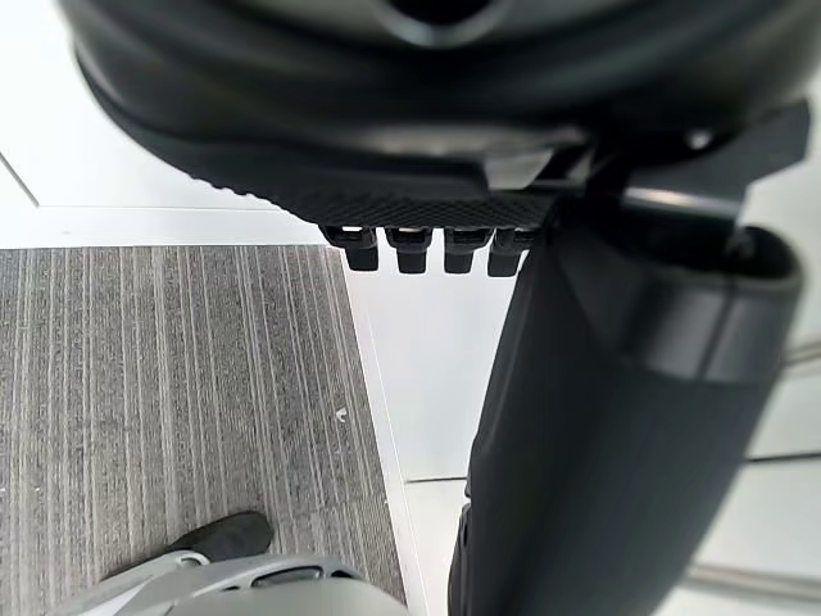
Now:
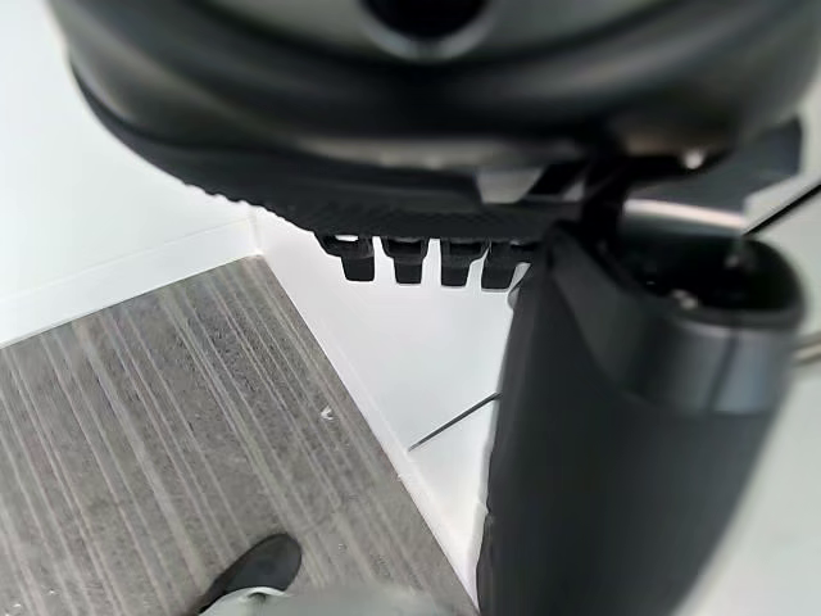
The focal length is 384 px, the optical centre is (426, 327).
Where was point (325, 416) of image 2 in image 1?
[338, 416]
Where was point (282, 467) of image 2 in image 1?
[283, 450]
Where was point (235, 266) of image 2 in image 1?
[311, 249]
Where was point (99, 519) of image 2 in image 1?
[104, 436]
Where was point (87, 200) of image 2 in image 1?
hidden
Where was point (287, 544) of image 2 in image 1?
[261, 526]
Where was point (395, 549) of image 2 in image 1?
[358, 572]
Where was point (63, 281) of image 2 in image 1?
[161, 212]
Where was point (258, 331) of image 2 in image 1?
[308, 315]
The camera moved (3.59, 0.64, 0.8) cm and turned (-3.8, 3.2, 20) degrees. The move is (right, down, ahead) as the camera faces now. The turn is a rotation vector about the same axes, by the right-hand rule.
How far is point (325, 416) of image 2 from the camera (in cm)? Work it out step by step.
In image 1: (338, 416)
Lens distortion: small
With the camera's turn undone = (338, 416) rotated by (3.8, -3.2, -20) degrees = (349, 419)
Disparity in x = 349 - 325 = 24 px
Pixels from centre = 349 - 426 = -77 px
Depth = (focal length * move right - pixels from centre * move ahead) / disparity = (384 * 3.59 - (-77) * 0.8) / 24 = (1378.56 - (-61.6)) / 24 = 1440.16 / 24 = 60.0 cm
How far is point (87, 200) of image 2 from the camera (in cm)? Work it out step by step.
In image 1: hidden, so can't triangulate
Estimated depth ~ 42.0 cm
